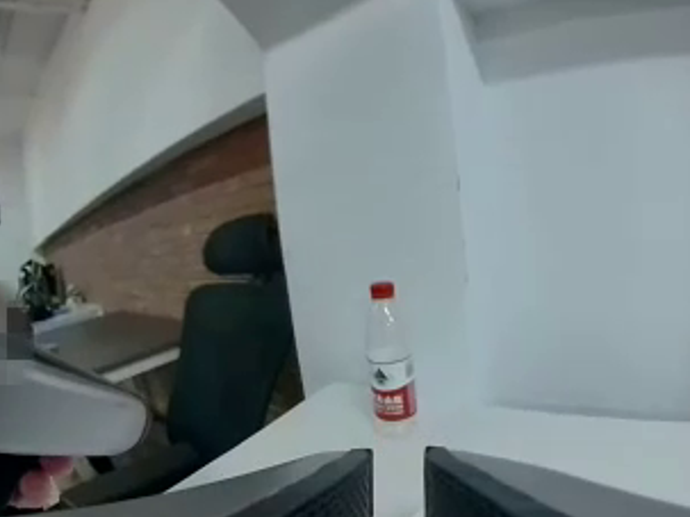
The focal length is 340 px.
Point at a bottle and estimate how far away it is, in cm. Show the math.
Position in the image: (390, 358)
Opposite edges: (381, 282), (398, 432)
Apparent span = √((398 − 381)² + (432 − 282)²) = 151 px
Actual span ≈ 20.5 cm
Depth = focal length × actual span ÷ apparent span = 340 × 20.5 ÷ 151 = 46.2 cm
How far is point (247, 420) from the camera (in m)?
0.757
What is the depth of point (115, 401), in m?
0.105
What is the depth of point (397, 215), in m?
0.535
